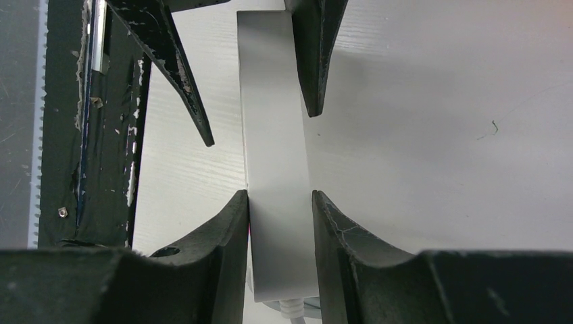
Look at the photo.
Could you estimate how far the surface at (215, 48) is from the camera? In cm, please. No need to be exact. Somewhere near 27 centimeters.
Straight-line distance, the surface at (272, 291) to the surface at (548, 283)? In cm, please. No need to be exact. ~11 centimeters
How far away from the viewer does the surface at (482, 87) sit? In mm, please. 224 millimeters from the camera.
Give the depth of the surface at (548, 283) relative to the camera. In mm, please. Looks like 32 millimeters.
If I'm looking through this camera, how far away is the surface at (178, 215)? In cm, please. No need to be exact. Looks like 29 centimeters.
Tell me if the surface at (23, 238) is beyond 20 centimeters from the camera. Yes
